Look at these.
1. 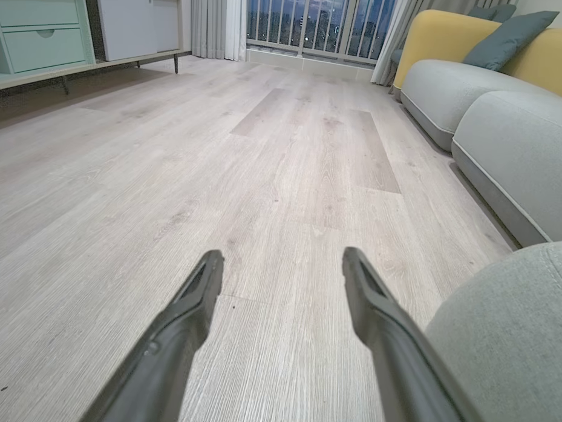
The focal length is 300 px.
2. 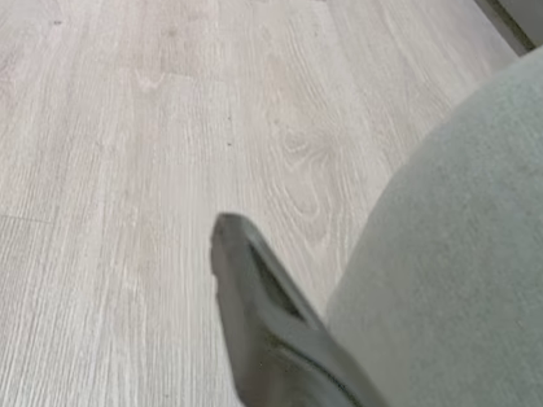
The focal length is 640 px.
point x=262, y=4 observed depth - 1094 millimeters.
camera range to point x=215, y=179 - 726 millimeters.
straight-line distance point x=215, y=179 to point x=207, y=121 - 108 millimeters.
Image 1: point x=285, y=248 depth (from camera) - 763 millimeters.
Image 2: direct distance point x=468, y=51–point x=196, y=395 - 792 millimeters.
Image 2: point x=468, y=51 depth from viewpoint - 1118 millimeters.
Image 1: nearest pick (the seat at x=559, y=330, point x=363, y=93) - The seat at x=559, y=330.
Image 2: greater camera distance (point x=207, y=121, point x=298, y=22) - Point x=298, y=22.
